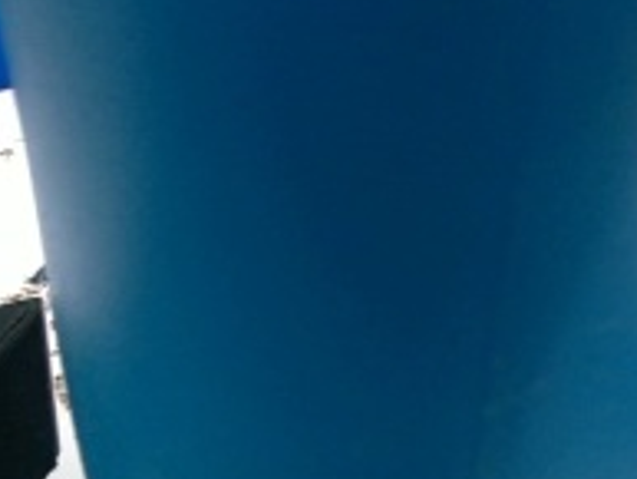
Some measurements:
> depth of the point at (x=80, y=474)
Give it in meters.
~0.162 meters
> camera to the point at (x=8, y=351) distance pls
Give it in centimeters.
~8.3 centimeters
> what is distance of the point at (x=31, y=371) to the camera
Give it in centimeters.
~8.9 centimeters
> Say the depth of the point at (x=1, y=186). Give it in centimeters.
~28.9 centimeters
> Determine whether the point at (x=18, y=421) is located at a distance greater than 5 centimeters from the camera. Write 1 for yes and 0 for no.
1
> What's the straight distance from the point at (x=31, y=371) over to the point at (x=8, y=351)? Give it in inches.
~0.3 inches
